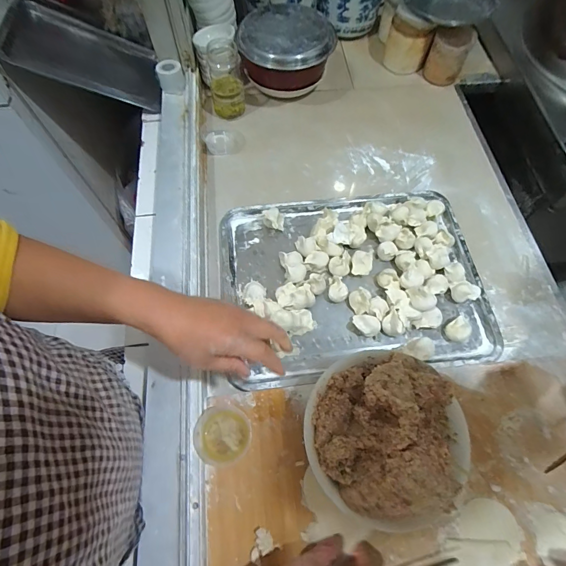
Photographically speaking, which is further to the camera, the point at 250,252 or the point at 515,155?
the point at 515,155

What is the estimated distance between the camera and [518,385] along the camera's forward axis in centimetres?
49.9

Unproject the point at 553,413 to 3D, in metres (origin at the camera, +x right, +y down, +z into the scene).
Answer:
(0.379, 0.183, 0.480)

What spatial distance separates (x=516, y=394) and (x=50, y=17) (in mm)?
1092

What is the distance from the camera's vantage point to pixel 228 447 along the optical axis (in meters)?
0.454

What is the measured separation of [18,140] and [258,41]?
1.731 ft

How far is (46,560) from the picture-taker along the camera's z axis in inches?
8.56

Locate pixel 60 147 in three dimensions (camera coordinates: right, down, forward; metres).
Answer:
(-0.530, -0.324, 0.816)

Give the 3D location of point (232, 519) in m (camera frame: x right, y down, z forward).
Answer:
(-0.063, 0.296, 0.428)

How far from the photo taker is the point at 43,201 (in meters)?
0.872

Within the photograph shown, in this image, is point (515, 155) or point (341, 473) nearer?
point (341, 473)

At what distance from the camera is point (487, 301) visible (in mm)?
567

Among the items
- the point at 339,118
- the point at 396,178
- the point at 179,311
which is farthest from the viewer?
the point at 339,118

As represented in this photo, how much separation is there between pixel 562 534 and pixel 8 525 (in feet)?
1.904

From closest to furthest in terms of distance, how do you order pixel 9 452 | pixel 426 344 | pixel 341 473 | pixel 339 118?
pixel 9 452 → pixel 341 473 → pixel 426 344 → pixel 339 118

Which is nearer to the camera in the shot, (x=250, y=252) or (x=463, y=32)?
(x=250, y=252)

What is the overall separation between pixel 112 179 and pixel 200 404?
875 mm

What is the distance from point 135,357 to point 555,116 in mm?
1166

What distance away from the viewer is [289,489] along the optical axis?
0.441 meters

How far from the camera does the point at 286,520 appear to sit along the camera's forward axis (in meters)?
0.427

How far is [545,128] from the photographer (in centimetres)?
71.1

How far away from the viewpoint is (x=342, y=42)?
86.1cm

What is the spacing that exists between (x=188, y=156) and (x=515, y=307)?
636mm
